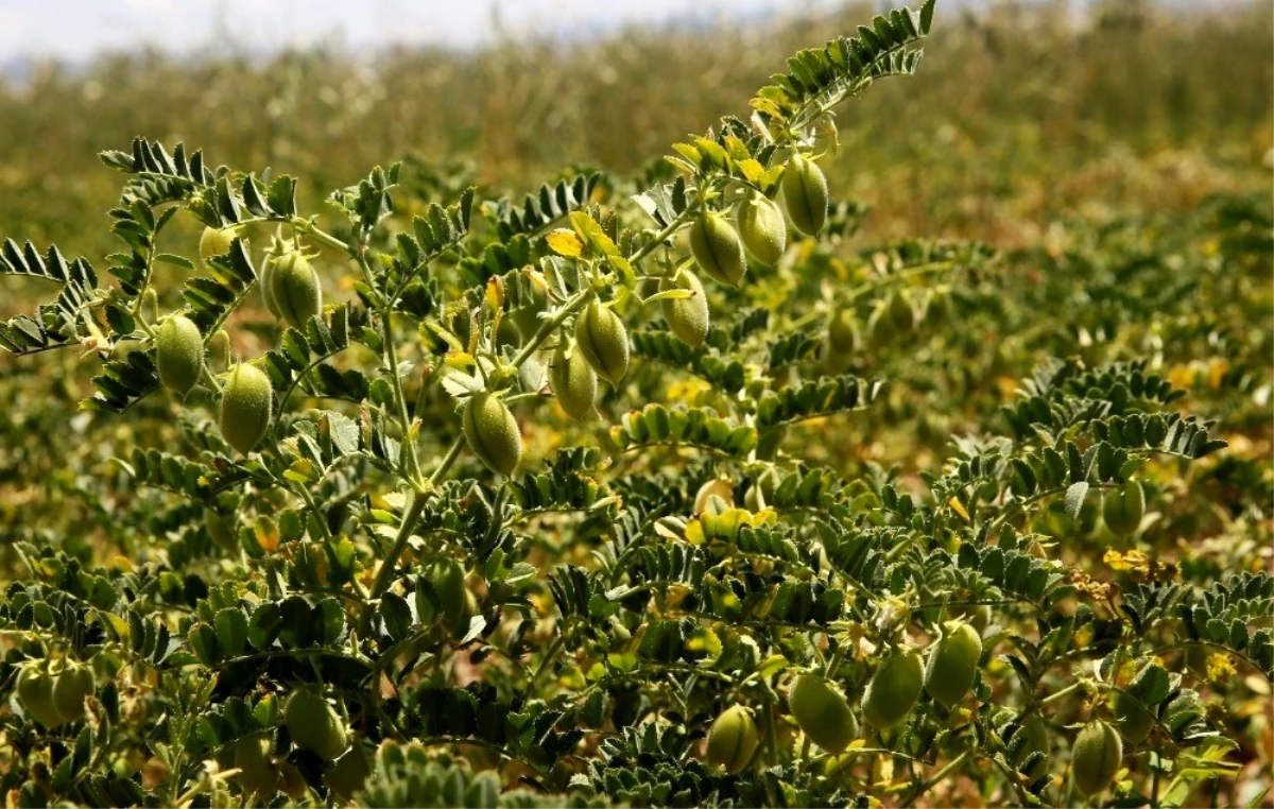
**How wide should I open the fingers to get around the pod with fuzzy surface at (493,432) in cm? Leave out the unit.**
1.4

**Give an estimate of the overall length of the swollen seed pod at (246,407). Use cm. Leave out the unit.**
2.4

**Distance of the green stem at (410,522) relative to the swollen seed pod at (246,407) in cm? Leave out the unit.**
5.5

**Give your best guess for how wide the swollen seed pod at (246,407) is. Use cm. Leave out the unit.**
1.3

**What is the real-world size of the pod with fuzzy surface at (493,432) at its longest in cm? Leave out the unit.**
2.3

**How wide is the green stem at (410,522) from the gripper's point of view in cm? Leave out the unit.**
0.4

